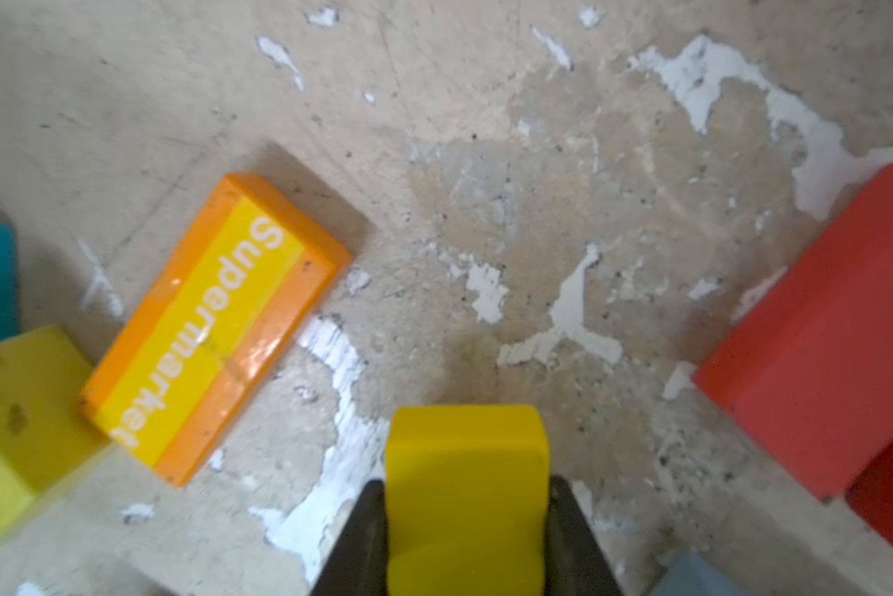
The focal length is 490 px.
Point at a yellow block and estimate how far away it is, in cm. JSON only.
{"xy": [466, 523], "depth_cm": 8.1}
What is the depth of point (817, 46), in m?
0.101
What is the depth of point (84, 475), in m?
0.107
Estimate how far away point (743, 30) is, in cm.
10.2
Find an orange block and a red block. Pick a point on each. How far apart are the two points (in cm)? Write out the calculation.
Orange block: at (216, 329), depth ~ 9.7 cm
Red block: at (873, 329), depth ~ 9.2 cm
Offset across the image ~ 12.7 cm
Depth offset = 9.7 - 9.2 = 0.5 cm
Distance = sqrt(offset across the image**2 + depth offset**2) = sqrt(12.7**2 + 0.5**2) = 12.7 cm
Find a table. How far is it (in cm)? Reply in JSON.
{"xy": [514, 29], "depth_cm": 10.4}
